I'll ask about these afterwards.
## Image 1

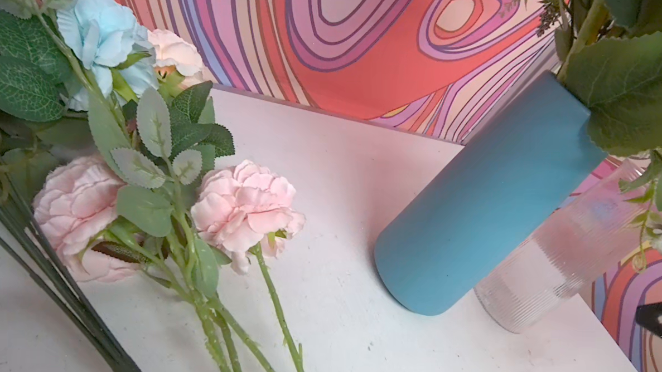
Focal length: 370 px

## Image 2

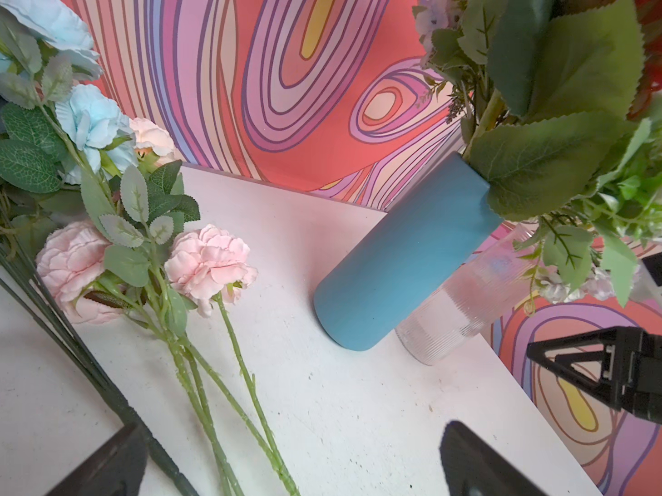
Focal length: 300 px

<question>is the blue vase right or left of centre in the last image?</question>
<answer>Right</answer>
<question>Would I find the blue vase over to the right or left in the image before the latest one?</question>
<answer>Right</answer>
